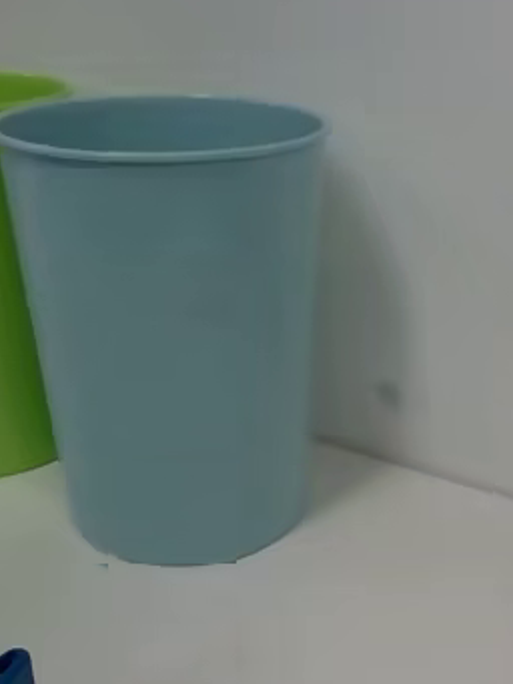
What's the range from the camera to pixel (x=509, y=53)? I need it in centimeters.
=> It's roughly 40.8 centimeters from the lens.
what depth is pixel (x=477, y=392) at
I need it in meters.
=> Approximately 0.479 meters.
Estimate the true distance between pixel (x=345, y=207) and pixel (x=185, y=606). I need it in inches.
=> The distance is about 9.8 inches.
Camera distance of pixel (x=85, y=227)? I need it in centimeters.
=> I'd say 35.7 centimeters.
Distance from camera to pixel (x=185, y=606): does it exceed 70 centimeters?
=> no
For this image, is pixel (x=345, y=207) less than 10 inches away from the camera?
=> no
